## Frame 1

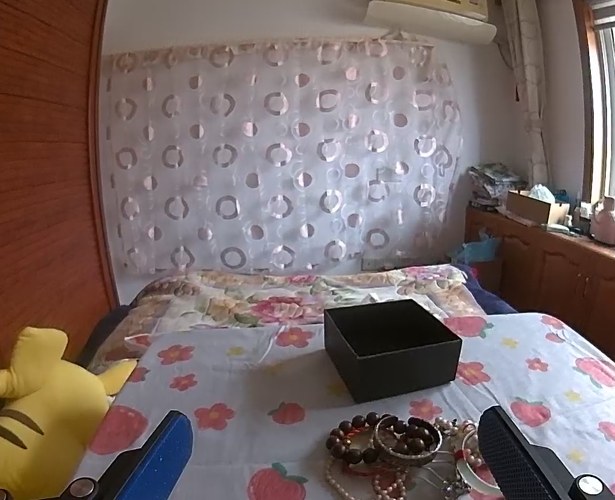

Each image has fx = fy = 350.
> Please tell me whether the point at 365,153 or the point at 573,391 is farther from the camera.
the point at 365,153
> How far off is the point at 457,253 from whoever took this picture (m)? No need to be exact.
about 2.0 meters
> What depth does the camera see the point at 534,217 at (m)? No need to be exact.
about 1.7 meters
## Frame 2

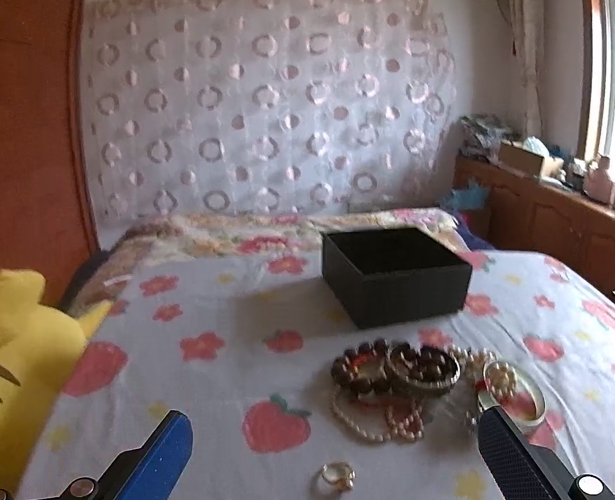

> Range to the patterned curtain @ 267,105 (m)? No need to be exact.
about 2.0 meters
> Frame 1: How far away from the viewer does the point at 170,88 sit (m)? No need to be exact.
about 1.9 meters
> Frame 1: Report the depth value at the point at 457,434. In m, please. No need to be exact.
about 0.3 meters
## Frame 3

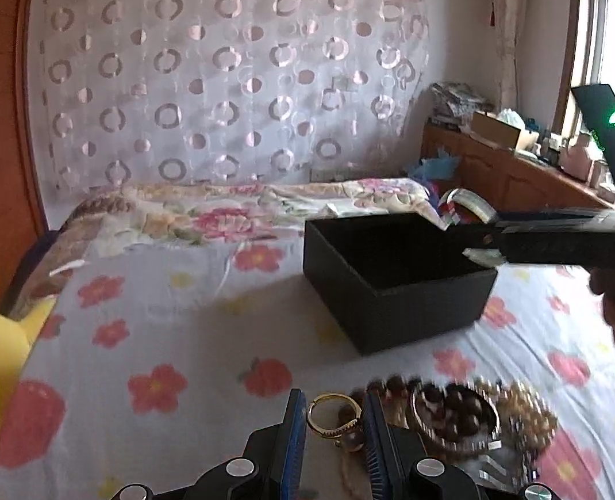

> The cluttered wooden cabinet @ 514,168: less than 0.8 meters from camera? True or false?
false
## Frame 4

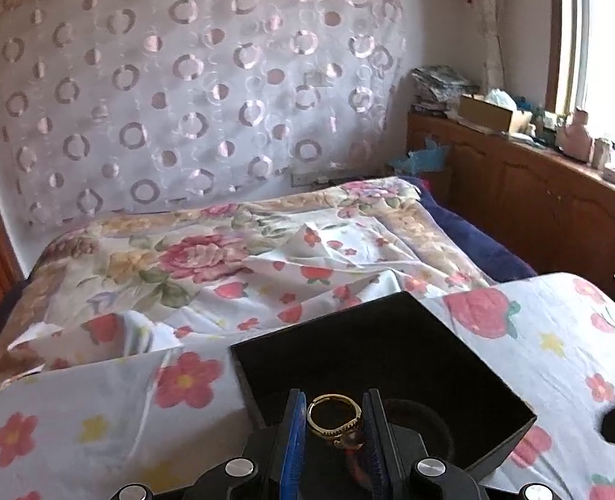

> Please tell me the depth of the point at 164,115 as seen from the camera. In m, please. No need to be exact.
about 1.6 meters
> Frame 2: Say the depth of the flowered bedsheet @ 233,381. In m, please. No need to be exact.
about 0.3 meters
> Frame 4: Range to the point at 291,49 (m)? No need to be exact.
about 1.7 meters
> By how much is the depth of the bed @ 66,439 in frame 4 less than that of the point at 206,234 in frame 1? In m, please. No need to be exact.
2.0 meters
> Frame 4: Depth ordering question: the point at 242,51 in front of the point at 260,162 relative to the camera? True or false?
true
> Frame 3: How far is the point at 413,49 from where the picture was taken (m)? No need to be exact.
about 1.9 meters
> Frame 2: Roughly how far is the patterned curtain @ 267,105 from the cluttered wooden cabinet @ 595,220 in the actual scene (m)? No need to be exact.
about 1.8 meters
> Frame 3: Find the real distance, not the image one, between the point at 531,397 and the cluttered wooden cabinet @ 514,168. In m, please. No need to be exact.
about 1.6 meters
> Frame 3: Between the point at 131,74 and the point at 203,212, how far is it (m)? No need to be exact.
about 1.1 meters
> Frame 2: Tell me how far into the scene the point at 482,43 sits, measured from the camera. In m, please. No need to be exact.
about 1.9 meters
